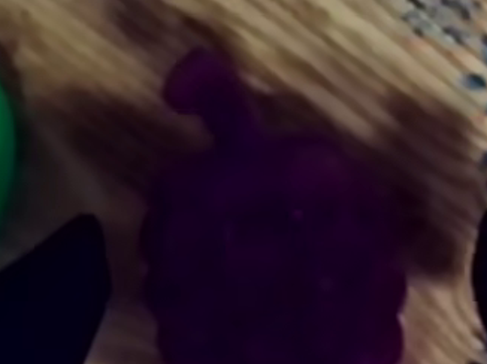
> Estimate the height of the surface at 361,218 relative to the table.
Approx. 1.8 inches.
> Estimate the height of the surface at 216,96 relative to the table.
Approx. 1.6 inches.
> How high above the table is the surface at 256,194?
Approx. 1.9 inches.
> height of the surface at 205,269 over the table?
Approx. 1.9 inches.
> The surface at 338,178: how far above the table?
Approx. 1.8 inches.
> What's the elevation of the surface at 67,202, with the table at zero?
Approx. 0.0 inches.
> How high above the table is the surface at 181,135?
Approx. 0.0 inches.
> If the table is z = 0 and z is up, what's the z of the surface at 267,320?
Approx. 2.0 inches.
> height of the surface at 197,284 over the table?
Approx. 1.9 inches.
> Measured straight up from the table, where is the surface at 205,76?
Approx. 1.6 inches.
